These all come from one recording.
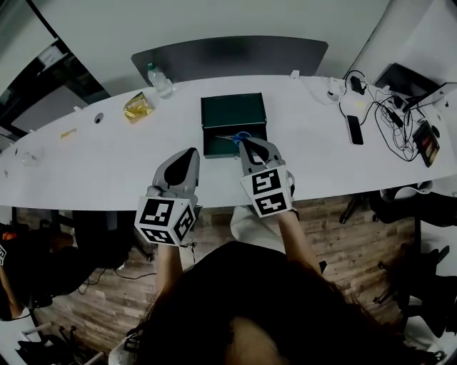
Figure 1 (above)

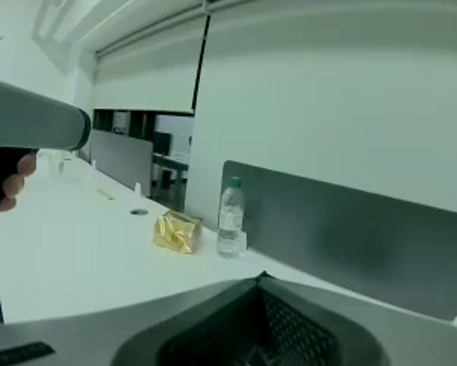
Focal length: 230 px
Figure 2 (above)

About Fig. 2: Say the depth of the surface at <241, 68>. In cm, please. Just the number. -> 98.5
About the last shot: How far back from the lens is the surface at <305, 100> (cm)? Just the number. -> 79.3
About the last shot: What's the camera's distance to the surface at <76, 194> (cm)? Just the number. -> 95.9
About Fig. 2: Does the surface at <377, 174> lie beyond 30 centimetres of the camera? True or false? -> true
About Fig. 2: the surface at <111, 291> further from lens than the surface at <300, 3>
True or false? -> false
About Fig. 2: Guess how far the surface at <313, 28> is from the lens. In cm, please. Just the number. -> 73.5
